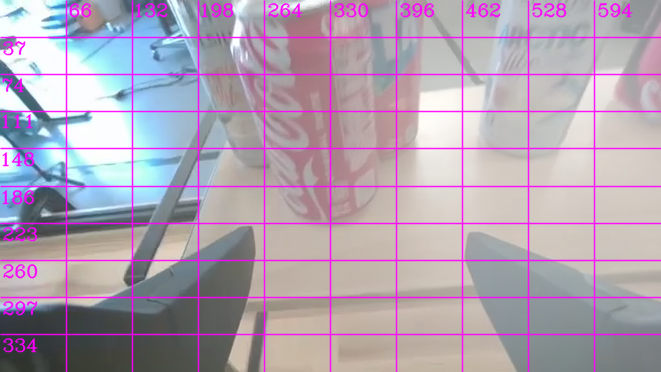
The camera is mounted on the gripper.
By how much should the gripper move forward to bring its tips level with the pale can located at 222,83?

12.3 cm.

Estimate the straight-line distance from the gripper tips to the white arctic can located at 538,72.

15.6 cm.

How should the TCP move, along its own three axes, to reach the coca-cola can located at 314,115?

2.1 cm left, 3.3 cm up, 5.9 cm forward.

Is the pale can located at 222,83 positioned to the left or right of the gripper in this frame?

Left.

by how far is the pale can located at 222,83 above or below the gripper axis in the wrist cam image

4.3 cm up.

